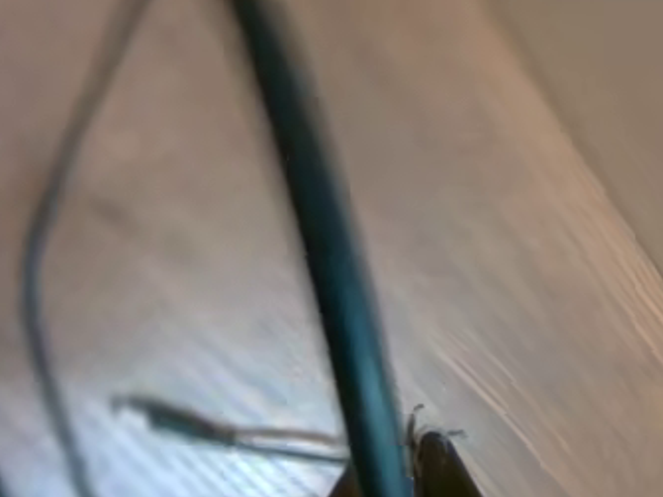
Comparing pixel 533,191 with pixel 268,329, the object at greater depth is pixel 533,191.
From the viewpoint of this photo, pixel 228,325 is 316 mm away.
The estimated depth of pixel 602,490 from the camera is 397 mm.
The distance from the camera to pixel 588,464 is 395 mm.
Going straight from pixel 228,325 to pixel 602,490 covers 265 mm.
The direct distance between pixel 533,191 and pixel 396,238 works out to 107 mm.
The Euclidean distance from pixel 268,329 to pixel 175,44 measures 145 mm.
